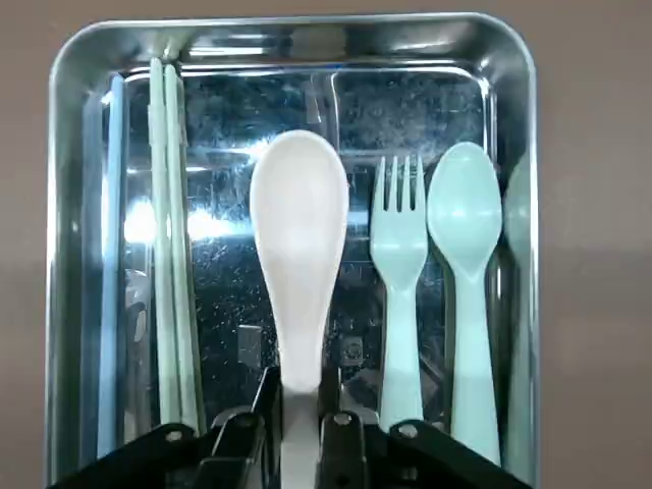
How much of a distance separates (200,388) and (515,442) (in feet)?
0.474

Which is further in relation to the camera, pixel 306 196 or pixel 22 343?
pixel 22 343

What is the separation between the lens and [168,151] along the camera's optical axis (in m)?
0.185

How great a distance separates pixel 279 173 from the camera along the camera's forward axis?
0.457ft

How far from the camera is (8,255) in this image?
0.633ft

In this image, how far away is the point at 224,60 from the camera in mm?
186

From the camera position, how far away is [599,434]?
0.584 feet

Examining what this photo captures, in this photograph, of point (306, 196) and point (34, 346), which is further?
point (34, 346)

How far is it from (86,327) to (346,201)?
138mm

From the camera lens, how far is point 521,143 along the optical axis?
0.544 feet

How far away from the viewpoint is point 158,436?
101 millimetres

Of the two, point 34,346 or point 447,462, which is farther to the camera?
point 34,346

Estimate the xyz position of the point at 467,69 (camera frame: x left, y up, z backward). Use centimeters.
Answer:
(-6.4, 8.1, -18.1)

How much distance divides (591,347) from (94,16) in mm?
285

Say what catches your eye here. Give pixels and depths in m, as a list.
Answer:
- chopsticks [168, 254]: 0.184 m
- pale green fork [399, 254]: 0.174 m
- cutlery box [61, 254]: 0.174 m
- pale green spoon [464, 224]: 0.170 m
- white spoon [299, 246]: 0.138 m

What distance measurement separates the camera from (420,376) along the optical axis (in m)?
0.179

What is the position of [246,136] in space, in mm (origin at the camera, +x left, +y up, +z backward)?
(39, 52, -187)
